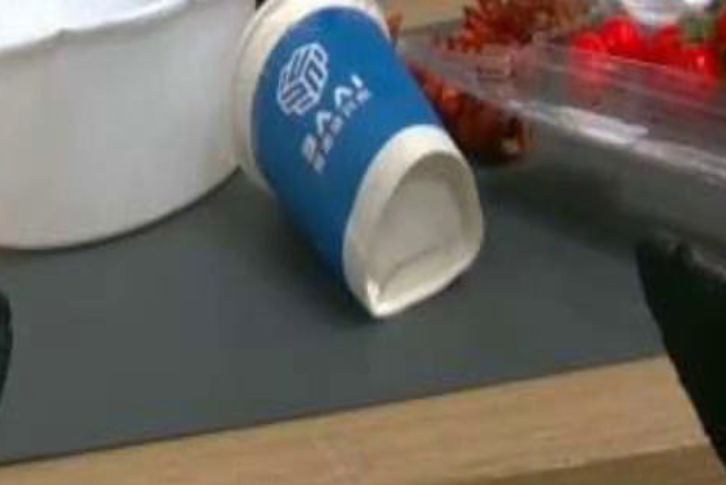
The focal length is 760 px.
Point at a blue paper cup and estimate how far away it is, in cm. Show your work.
Pixel: (341, 136)
Edge pixels: (270, 189), (425, 102)
Apparent span = √((425 - 270)² + (189 - 102)²) = 178 px
Physical span ≈ 7.6 cm
Distance from the camera = focal length × physical span / apparent span = 760 × 7.6 / 178 = 32.4 cm
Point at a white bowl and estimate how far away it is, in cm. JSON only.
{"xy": [66, 77], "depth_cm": 34.8}
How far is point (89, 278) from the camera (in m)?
0.364
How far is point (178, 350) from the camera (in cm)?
30.4
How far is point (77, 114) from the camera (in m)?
0.357
